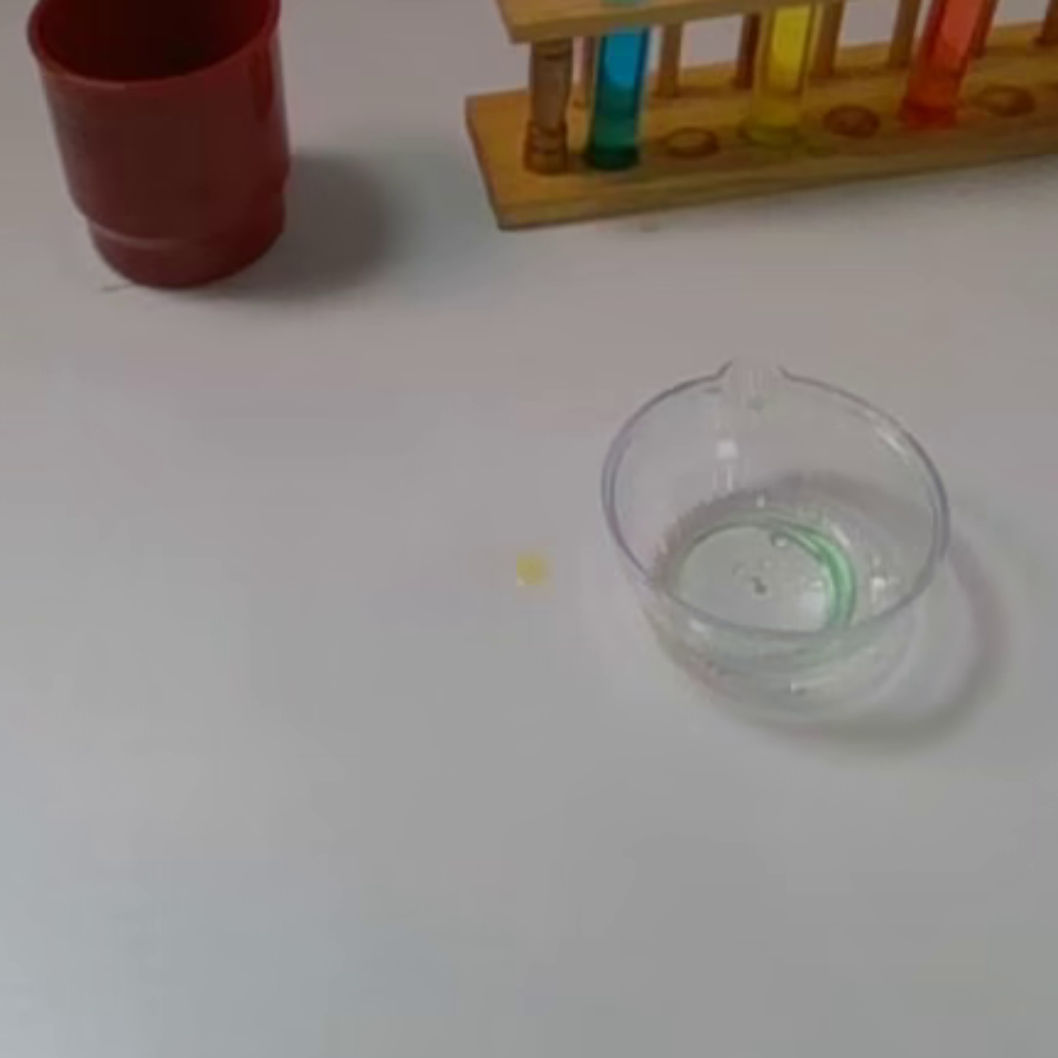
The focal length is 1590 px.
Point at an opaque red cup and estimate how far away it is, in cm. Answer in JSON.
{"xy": [157, 20], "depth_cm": 54.7}
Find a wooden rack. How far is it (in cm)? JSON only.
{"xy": [1051, 101], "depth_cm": 56.9}
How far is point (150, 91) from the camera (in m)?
0.481
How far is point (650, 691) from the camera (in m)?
0.422
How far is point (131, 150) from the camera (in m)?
0.498
